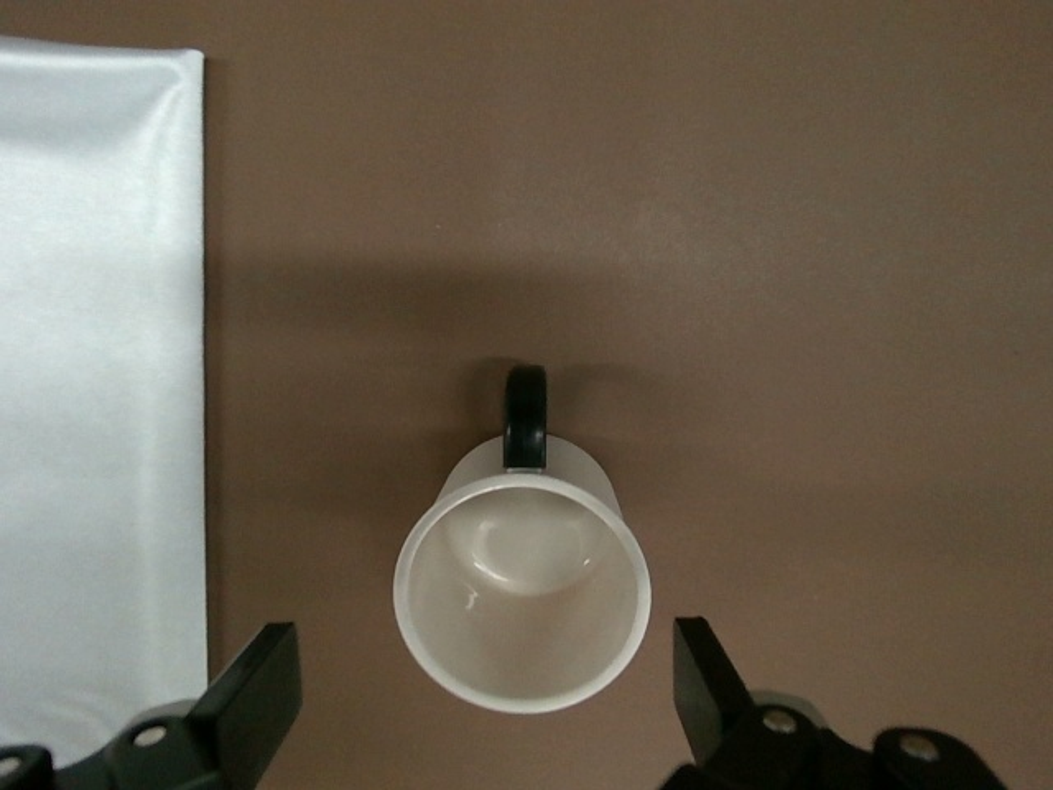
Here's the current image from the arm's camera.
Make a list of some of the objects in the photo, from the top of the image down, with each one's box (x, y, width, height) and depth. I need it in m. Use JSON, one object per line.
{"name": "white satin cloth", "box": [0, 38, 207, 727], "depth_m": 0.330}
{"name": "white mug", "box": [393, 365, 259, 348], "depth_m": 0.319}

